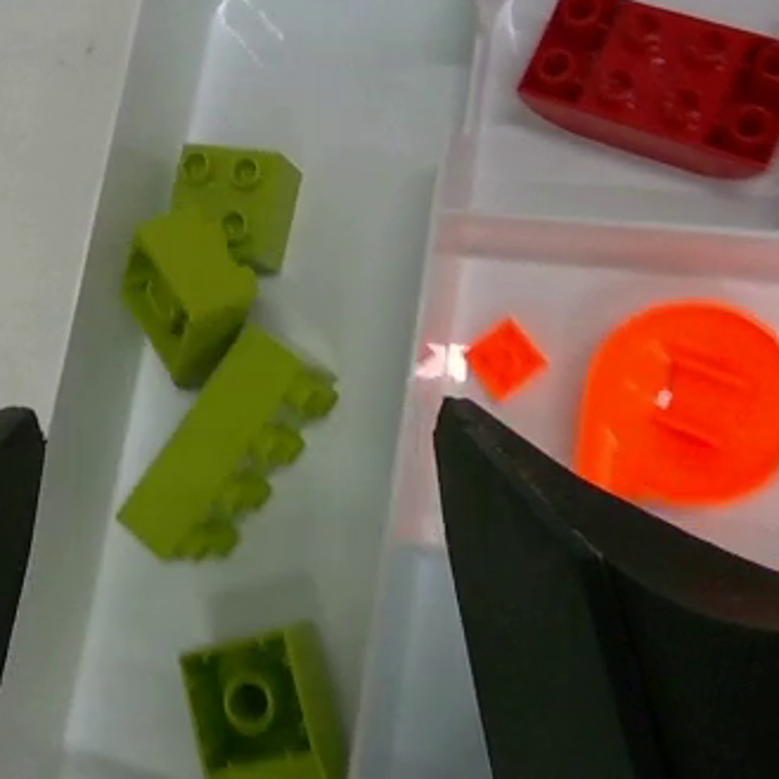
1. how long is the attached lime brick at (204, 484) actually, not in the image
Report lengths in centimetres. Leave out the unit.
6.2
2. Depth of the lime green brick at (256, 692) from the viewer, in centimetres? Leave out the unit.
23.6
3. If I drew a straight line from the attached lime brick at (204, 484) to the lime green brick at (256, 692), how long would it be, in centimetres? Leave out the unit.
5.4
